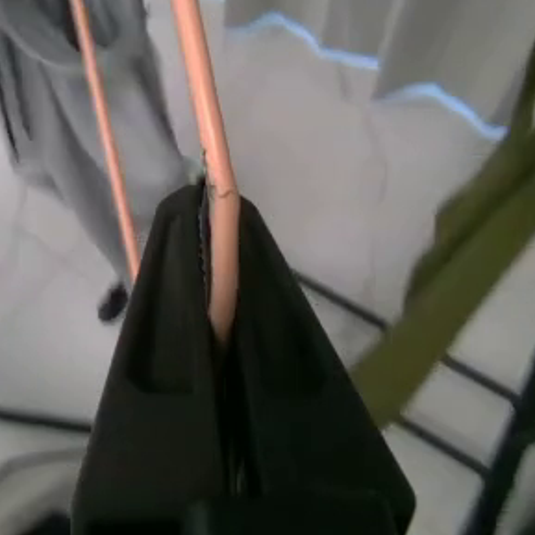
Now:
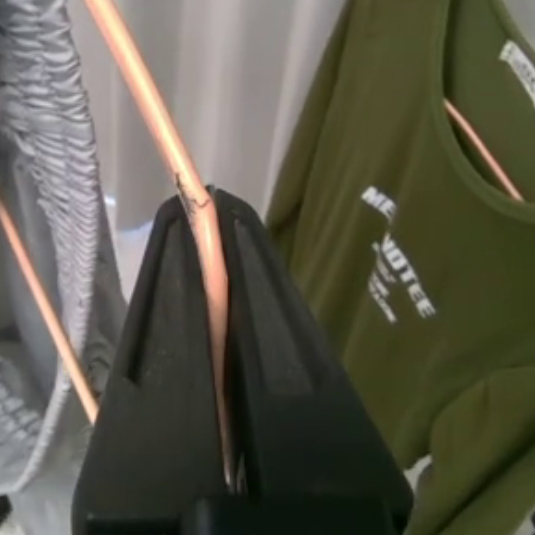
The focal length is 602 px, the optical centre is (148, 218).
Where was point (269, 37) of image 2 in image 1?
out of view
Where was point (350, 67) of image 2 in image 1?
out of view
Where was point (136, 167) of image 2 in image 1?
out of view
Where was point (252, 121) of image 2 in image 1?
out of view
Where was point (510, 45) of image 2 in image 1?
out of view
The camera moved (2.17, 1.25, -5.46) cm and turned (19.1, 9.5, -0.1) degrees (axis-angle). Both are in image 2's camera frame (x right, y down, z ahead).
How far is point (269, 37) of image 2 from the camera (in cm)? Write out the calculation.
Same point in image 1: out of view, so can't triangulate
Depth ≈ 118.3 cm
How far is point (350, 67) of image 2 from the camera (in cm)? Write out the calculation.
Same point in image 1: out of view, so can't triangulate
Depth ≈ 60.3 cm
